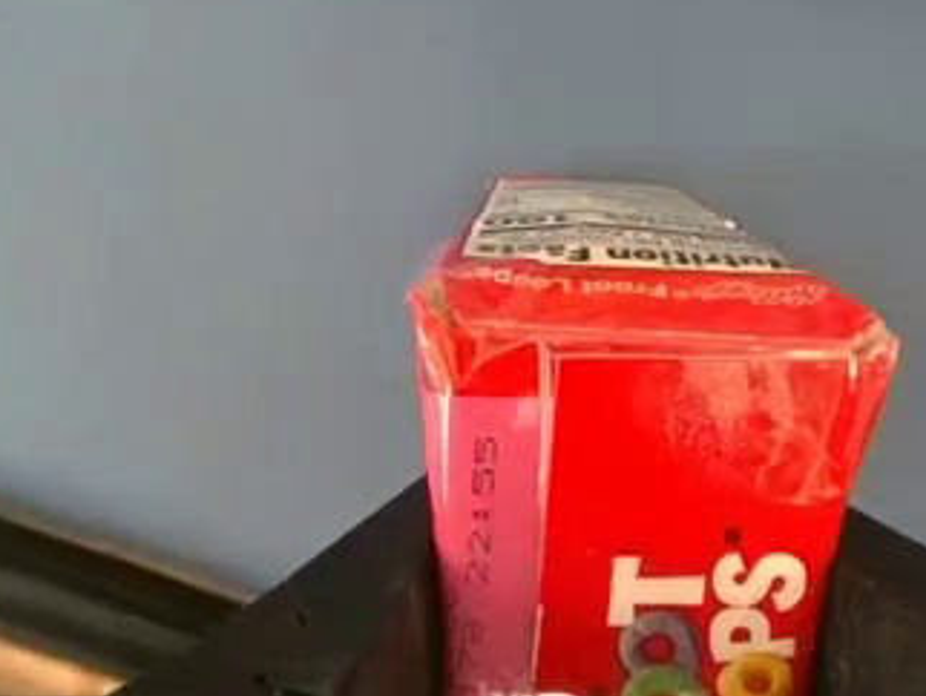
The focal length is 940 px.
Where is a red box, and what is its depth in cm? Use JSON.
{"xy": [648, 542], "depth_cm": 7.6}
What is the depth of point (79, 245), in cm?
21.1
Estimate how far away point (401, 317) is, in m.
0.212
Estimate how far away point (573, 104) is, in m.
0.197
